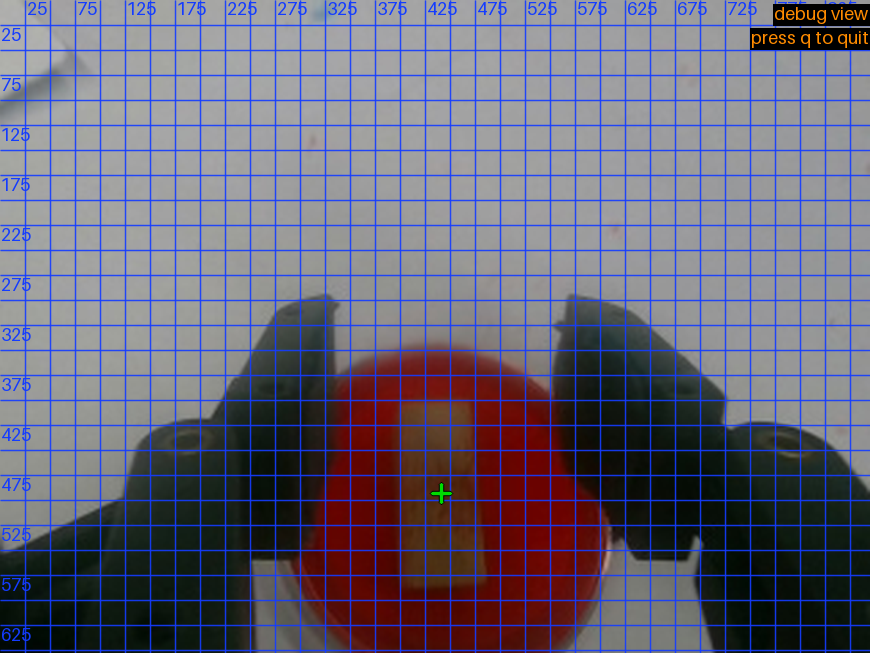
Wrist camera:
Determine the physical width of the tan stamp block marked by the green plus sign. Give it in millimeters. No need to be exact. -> Probably around 15mm.
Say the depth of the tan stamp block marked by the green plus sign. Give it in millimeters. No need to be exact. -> Maybe 113mm.
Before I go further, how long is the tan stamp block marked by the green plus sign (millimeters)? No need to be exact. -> Roughly 35mm.
